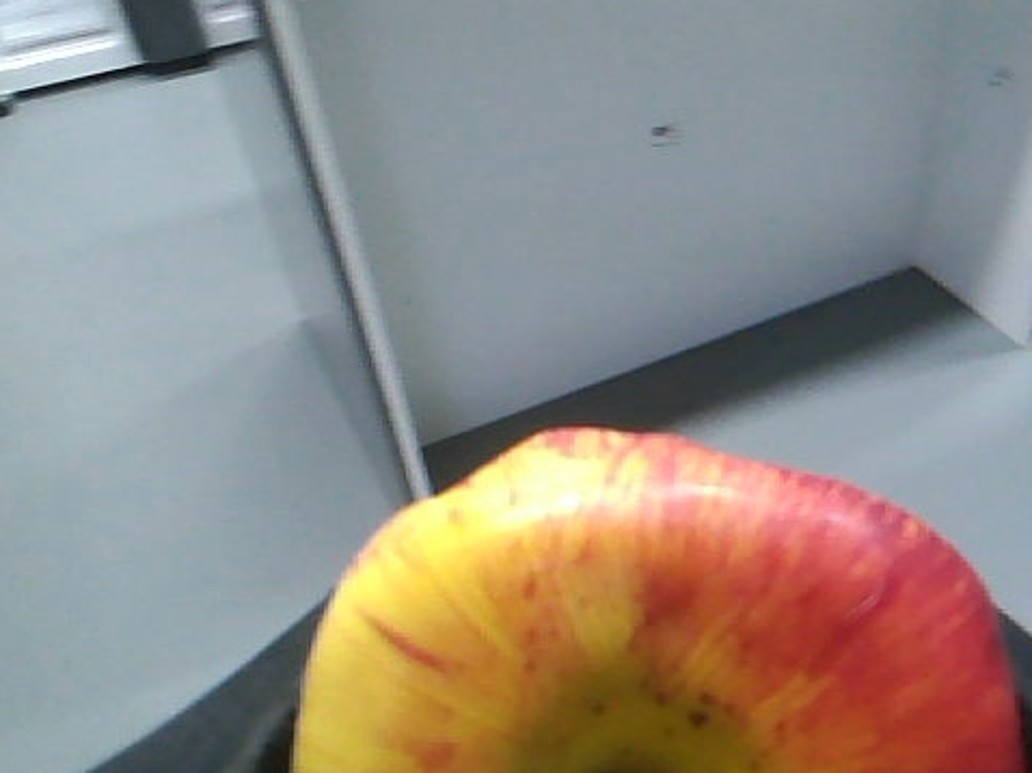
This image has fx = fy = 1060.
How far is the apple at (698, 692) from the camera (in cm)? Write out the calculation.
True span ≈ 6.2 cm
Edges: (303, 692), (1013, 692)
Span in pixels = 1013 - 303 = 710 px
Depth = focal length * true span / span in pixels = 1060 * 6.2 / 710 = 9.3 cm
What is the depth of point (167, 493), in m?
1.777
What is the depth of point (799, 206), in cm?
192.9
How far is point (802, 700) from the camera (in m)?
0.091
